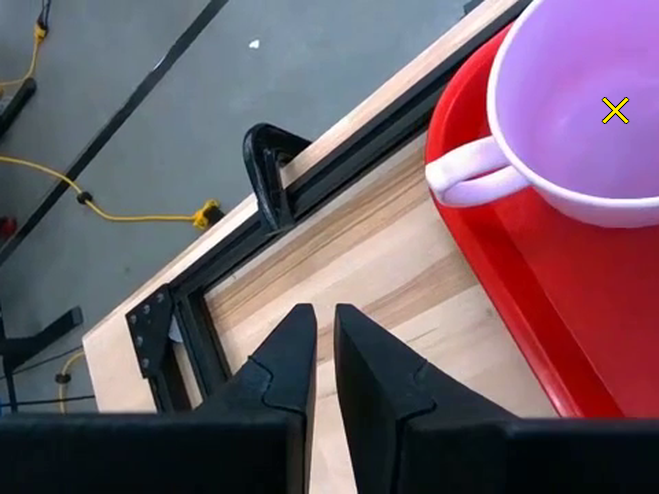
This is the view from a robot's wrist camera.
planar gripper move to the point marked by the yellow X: right 14.3 centimetres, up 4.7 centimetres
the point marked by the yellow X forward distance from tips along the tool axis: 12.1 centimetres
